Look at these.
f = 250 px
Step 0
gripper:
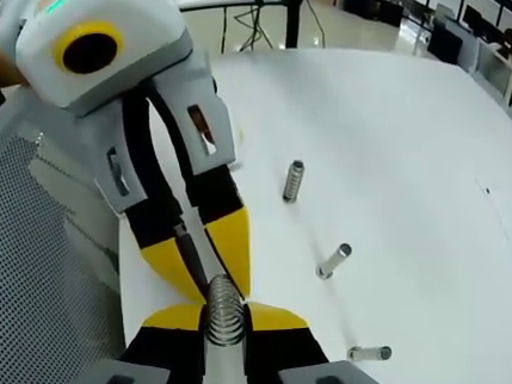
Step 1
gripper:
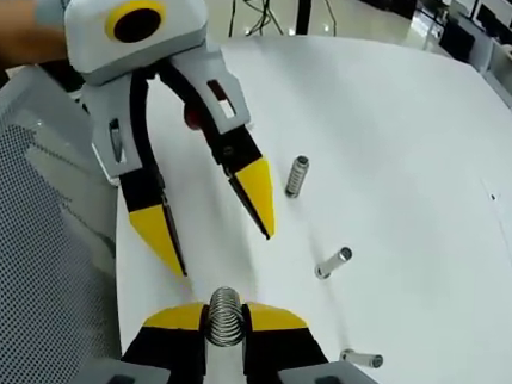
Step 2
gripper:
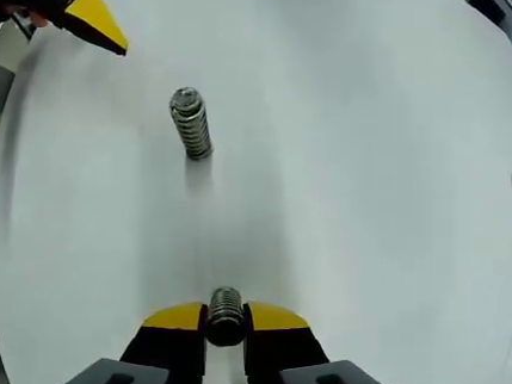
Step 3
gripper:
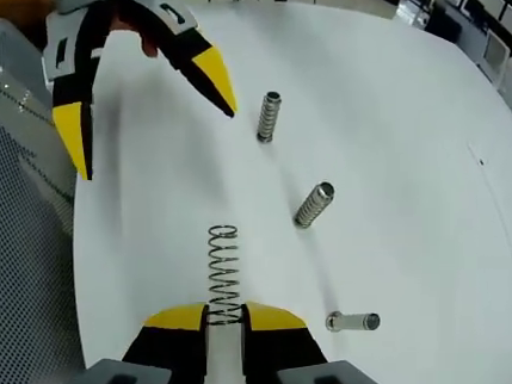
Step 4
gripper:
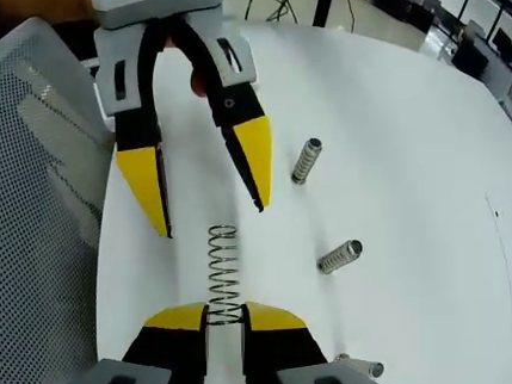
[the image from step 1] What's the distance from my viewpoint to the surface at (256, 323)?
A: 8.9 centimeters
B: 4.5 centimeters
A
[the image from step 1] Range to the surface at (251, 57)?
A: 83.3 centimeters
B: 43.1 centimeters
B
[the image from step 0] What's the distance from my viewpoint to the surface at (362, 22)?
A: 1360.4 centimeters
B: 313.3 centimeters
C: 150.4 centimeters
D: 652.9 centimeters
B
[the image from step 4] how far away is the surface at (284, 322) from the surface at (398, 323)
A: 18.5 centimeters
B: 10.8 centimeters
A
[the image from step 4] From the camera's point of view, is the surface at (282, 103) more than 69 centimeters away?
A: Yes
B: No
B
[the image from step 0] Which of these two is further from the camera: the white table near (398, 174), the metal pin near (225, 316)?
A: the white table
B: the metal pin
A
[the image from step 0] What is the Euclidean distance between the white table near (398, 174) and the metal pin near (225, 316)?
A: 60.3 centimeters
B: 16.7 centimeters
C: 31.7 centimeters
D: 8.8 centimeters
C
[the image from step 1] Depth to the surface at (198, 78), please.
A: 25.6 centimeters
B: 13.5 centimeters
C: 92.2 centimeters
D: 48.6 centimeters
B
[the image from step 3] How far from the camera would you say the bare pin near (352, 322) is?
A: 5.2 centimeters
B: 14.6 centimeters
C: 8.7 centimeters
B
